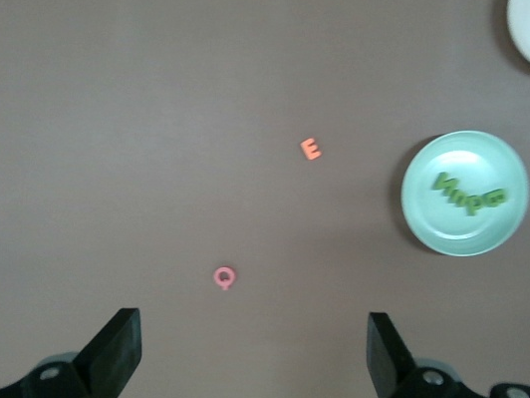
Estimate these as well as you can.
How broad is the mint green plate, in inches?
My estimate is 7.9 inches.
